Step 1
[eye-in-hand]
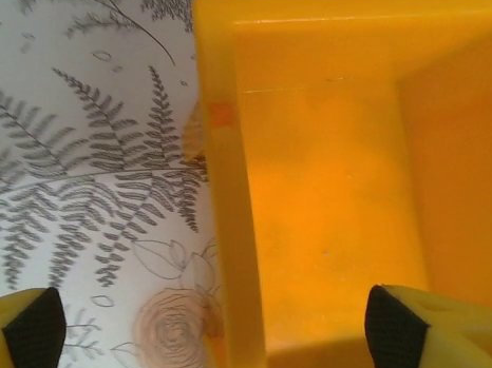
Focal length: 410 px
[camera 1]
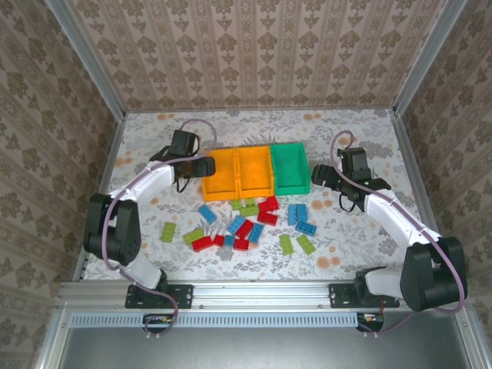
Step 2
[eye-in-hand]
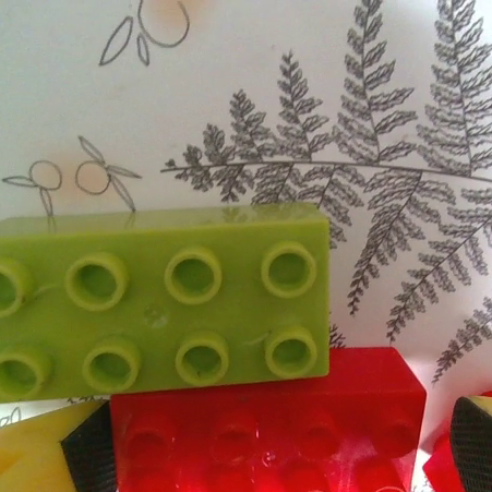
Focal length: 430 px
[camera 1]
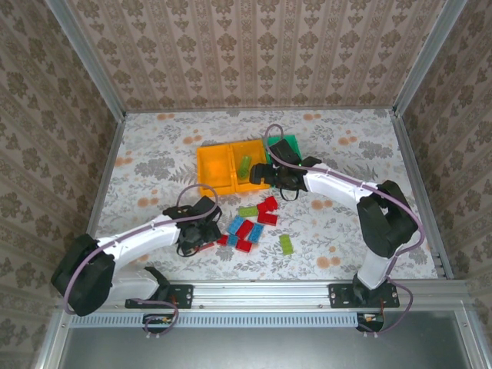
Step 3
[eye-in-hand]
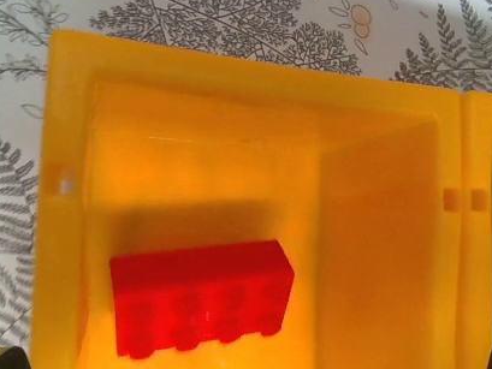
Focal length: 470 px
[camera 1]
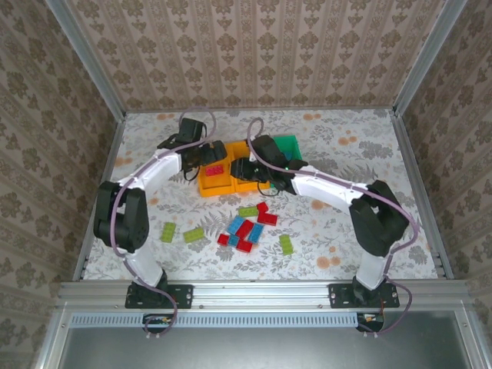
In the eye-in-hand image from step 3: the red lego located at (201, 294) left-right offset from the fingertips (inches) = left: 0.7
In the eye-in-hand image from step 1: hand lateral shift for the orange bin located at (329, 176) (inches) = right: 2.2
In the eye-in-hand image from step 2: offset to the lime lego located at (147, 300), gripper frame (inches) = left: 1.0, then up: 1.3, then back: 0.1
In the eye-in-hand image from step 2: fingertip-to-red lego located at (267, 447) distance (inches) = 0.3
